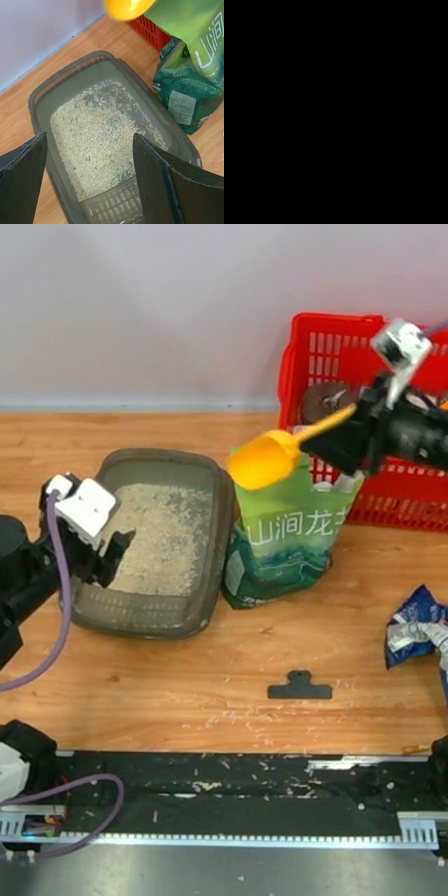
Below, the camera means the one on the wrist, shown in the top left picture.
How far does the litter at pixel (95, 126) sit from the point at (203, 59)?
Approximately 27.1 cm
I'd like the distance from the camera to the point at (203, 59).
Approximately 29.3 cm
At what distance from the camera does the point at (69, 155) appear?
Approximately 46.2 cm
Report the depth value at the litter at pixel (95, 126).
Approximately 47.9 cm
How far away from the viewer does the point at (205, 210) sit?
Approximately 5.8 cm
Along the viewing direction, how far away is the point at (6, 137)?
Approximately 53.9 cm
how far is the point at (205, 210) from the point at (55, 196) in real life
Approximately 43.7 cm
